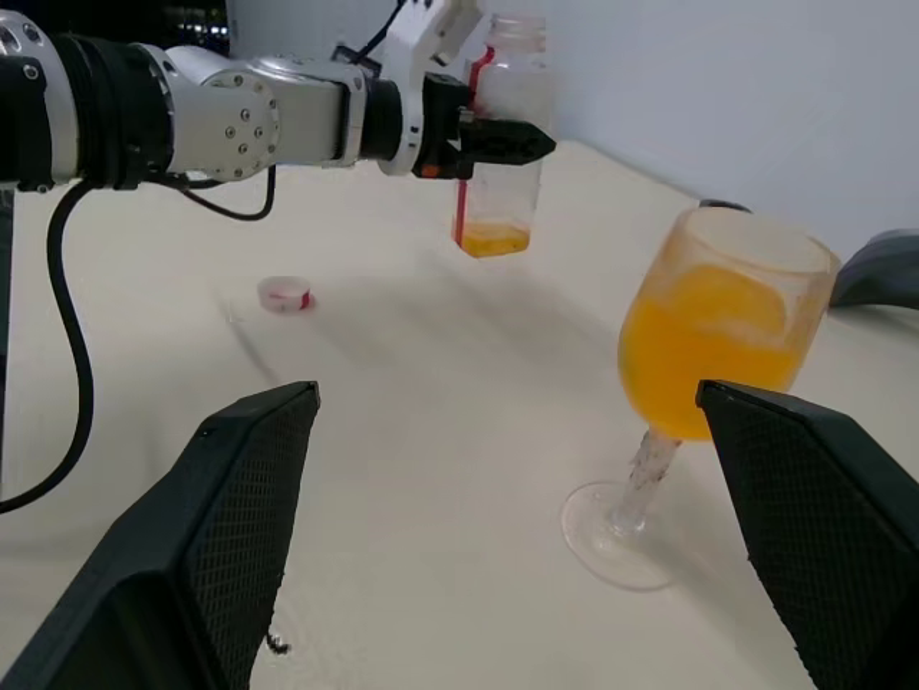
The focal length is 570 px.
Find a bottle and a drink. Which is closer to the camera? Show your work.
Bottle: at (511, 79), depth ≈ 35.8 cm
Drink: at (712, 324), depth ≈ 20.7 cm
Compare the depths: 20.7 < 35.8
Closer to the camera: drink
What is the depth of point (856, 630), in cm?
6.5
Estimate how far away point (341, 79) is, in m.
0.32
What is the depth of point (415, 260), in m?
0.53
